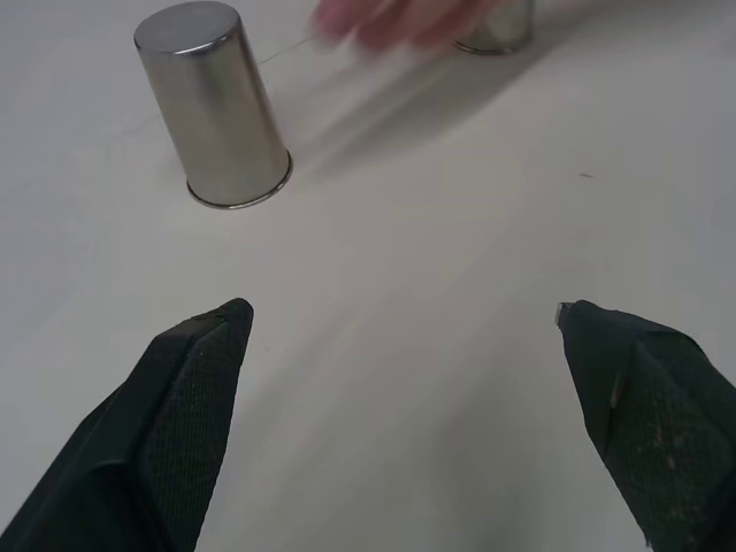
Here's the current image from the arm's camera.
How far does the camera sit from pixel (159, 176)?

The camera is 253 millimetres from pixel (159, 176).

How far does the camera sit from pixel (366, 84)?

The camera is 291 millimetres from pixel (366, 84).

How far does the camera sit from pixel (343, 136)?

The camera is 262 millimetres from pixel (343, 136).

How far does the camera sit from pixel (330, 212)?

The camera is 227 millimetres from pixel (330, 212).

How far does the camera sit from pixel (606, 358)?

The camera is 81 millimetres from pixel (606, 358).

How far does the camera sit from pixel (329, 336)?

The camera is 181 millimetres from pixel (329, 336).

